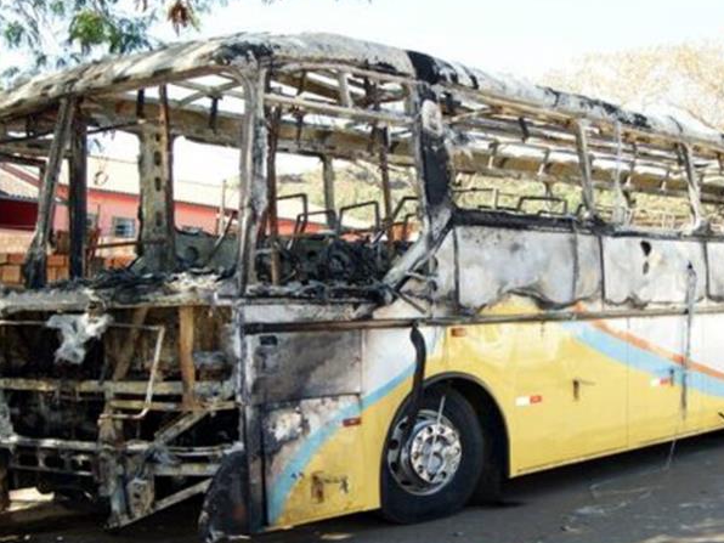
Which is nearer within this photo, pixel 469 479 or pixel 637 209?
pixel 469 479

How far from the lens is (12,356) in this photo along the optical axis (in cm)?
681

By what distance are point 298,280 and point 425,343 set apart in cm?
93

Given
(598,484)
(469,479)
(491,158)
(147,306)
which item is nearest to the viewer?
(147,306)

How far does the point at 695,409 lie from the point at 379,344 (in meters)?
4.11

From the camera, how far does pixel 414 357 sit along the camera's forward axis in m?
6.61

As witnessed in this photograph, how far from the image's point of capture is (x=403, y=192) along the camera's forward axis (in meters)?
7.45

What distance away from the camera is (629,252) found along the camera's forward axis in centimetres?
845

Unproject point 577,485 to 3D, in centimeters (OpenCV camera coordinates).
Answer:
(171, 170, 839)

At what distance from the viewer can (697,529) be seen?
6550mm

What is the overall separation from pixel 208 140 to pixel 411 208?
198 cm

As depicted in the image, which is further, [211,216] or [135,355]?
[211,216]

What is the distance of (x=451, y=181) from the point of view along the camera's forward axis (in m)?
6.96

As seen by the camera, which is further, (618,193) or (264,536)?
(618,193)

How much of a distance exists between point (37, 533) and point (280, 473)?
2.19 metres

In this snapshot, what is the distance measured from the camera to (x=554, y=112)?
7.94 metres

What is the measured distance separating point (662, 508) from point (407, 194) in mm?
2788

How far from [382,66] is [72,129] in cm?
207

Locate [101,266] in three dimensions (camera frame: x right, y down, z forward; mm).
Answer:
(-1989, -36, 8238)

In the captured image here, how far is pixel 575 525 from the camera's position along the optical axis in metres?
6.85

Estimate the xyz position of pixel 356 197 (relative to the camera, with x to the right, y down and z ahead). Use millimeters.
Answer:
(-43, -595, 8604)

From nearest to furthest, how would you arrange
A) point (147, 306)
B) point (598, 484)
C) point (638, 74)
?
point (147, 306) → point (598, 484) → point (638, 74)

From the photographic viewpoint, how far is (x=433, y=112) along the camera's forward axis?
6.90m
